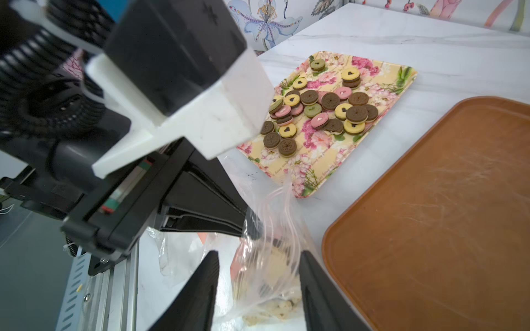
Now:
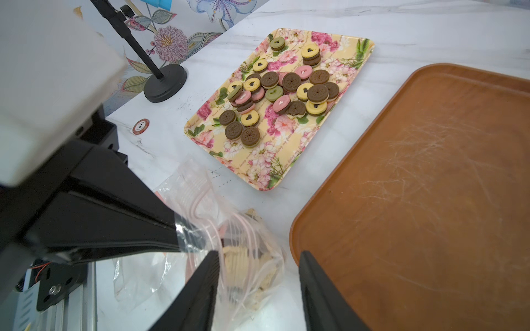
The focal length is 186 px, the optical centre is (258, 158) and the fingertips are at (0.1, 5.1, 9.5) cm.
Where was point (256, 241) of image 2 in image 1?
[299, 244]
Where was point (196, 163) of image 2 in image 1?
[236, 166]
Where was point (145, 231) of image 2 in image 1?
[227, 212]
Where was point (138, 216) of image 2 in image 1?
[225, 199]
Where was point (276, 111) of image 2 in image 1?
[314, 126]
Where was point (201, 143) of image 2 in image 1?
[240, 148]
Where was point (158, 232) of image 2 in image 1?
[234, 215]
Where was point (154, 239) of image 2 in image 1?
[231, 219]
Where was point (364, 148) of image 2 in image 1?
[402, 171]
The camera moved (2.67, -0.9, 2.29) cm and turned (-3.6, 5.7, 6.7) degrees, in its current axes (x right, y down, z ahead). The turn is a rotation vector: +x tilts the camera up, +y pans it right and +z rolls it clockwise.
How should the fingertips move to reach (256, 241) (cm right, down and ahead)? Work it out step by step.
Same point in image 1: (299, 244)
Lens distortion: small
With the camera's turn undone = (299, 244) rotated by (3.6, -5.7, -6.7) degrees = (288, 225)
Disparity in x = 288 − 256 = 32 px
Pixels from centre = 288 − 258 = 30 px
Depth = (focal length × move right − pixels from centre × move ahead) ÷ disparity = (186 × 2.67 − 30 × 2.29) ÷ 32 = (496.62 − 68.7) ÷ 32 = 427.92 ÷ 32 = 13.4 cm
Right of the camera ≈ -0.2 cm
Down from the camera ≈ 5.6 cm
From the fingertips = (right, down, depth) − fingertips = (-0.2, 5.6, 13.4) − (0.1, 5.1, 9.5) = (-0.3, 0.5, 3.9) cm
Between the fingers? no
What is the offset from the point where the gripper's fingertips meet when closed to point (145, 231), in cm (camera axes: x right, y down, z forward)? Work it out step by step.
Same point in image 1: (227, 212)
Lens distortion: small
With the camera's turn undone = (227, 212) rotated by (3.6, -5.7, -6.7) degrees = (214, 205)
Disparity in x = 214 − 145 = 69 px
Pixels from centre = 214 − 258 = -44 px
Depth = (focal length × move right − pixels from centre × move ahead) ÷ disparity = (186 × 2.67 − (-44) × 2.29) ÷ 69 = (496.62 − (-100.76)) ÷ 69 = 597.38 ÷ 69 = 8.7 cm
Right of the camera ≈ -5.3 cm
Down from the camera ≈ 3.2 cm
From the fingertips = (right, down, depth) − fingertips = (-5.3, 3.2, 8.7) − (0.1, 5.1, 9.5) = (-5.4, -1.9, -0.8) cm
Between the fingers? no
